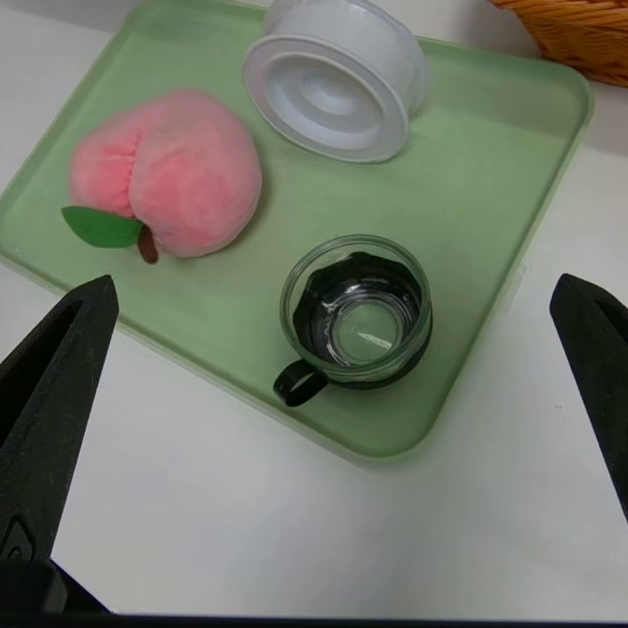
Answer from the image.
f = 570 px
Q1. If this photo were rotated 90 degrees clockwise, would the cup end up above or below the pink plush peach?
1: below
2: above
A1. 1

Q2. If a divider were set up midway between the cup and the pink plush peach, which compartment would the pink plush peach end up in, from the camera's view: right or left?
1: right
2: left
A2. 2

